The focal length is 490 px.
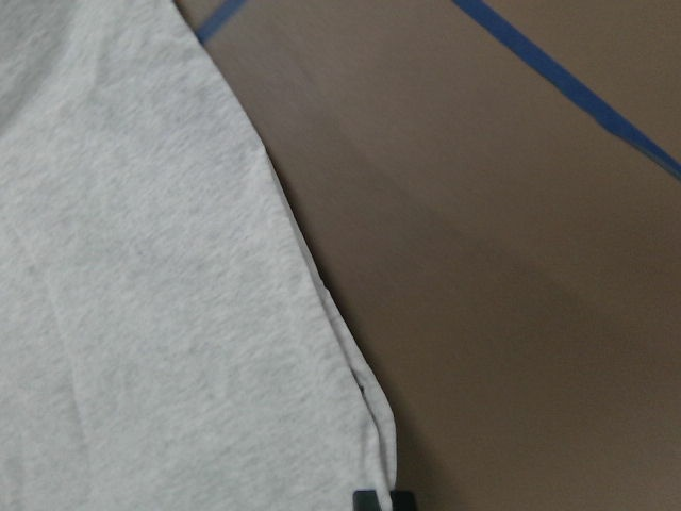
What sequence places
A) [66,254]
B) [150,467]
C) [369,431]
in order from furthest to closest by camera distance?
1. [66,254]
2. [150,467]
3. [369,431]

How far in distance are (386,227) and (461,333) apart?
0.208 ft

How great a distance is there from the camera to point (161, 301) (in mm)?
249

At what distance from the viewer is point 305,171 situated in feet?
0.829

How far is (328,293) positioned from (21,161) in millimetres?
184

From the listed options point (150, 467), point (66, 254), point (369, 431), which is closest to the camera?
point (369, 431)

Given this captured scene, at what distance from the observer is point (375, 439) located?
216 mm

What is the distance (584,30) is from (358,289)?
170 mm

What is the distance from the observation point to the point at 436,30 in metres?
0.251

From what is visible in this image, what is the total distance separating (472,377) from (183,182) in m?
0.174

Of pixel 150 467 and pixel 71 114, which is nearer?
pixel 150 467

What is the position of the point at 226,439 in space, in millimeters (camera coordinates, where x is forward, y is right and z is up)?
(232, -55, -87)

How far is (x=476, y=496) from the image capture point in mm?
230

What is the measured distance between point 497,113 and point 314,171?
0.096 m

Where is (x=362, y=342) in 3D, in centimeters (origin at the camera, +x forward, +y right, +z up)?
(24.1, 1.0, -4.3)

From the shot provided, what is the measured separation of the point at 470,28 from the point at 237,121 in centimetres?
12.8

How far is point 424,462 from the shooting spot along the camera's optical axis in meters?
0.234

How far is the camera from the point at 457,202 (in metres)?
0.244

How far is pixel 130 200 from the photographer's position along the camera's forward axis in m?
0.255

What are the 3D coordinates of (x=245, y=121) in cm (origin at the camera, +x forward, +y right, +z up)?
(25.7, -5.0, 6.9)

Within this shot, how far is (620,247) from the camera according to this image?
9.15 inches

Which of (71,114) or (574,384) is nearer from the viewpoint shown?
(574,384)

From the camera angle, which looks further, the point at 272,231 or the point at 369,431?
the point at 272,231
